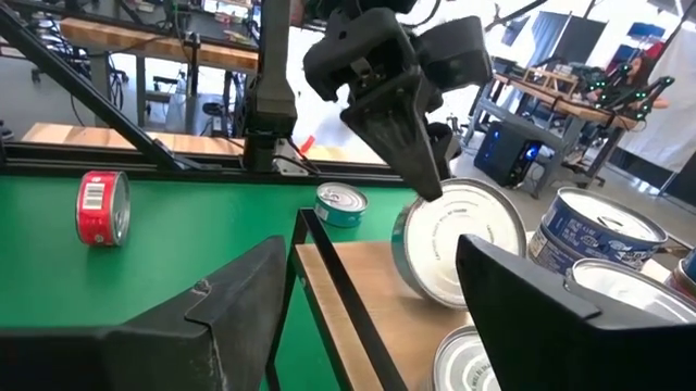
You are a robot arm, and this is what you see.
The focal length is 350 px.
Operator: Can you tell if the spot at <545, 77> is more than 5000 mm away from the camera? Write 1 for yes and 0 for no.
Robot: 0
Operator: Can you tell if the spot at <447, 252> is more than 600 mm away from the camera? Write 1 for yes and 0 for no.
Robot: 0
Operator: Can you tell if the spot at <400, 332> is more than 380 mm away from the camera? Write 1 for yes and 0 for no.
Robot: 0
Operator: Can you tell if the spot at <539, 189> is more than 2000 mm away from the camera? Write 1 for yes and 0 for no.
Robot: 1
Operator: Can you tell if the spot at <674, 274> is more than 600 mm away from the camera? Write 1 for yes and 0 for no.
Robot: 0
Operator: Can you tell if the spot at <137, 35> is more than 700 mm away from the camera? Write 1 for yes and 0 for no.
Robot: 1
